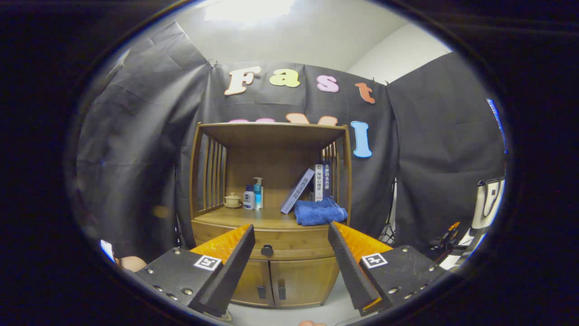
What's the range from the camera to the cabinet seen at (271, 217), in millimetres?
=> 572
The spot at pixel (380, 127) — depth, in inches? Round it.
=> 42
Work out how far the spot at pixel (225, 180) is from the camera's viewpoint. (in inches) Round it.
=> 31
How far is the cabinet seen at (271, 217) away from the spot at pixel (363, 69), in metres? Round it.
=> 2.22
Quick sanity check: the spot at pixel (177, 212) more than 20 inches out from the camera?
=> Yep
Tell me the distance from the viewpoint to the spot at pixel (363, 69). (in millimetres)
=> 1395
